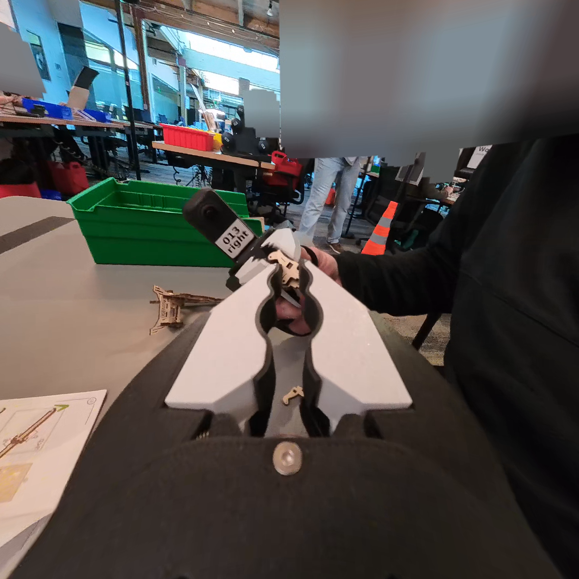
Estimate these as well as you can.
the grey table at (78,313) observed depth - 1.0 ft
more distant of the half-built model at (170,305) / the surface at (317,205) - The surface at (317,205)
the surface at (163,285) distance from lens - 1.3 ft
the surface at (428,219) distance from viewpoint - 8.2 ft
farther object (the surface at (442,341) | the surface at (450,395)) - The surface at (442,341)
the surface at (253,170) distance from lens - 5.4 ft
the surface at (89,153) depth estimate - 11.6 ft
